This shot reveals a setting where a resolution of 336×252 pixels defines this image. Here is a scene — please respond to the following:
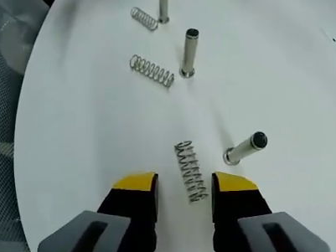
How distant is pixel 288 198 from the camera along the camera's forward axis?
13.3cm

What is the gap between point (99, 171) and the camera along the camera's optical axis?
148 millimetres

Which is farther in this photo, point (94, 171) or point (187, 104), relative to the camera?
point (187, 104)

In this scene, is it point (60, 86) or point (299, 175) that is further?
point (60, 86)

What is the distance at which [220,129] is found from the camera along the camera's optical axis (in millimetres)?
161

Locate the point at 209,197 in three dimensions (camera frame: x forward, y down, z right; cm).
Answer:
(14.0, 6.1, 3.3)

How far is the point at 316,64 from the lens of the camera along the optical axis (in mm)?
194

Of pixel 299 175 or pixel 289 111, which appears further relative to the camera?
pixel 289 111

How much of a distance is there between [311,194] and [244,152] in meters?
0.112

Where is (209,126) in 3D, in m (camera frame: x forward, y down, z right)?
(0.162, 0.001, 0.038)

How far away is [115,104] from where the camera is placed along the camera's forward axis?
0.563ft

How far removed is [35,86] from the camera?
0.593 ft

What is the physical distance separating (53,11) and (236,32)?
345 millimetres

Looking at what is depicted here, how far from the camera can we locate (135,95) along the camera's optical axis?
0.574 feet

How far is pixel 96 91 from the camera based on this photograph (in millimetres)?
177

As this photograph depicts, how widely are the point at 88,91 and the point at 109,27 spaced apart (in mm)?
110

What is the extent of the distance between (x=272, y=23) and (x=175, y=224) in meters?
0.320
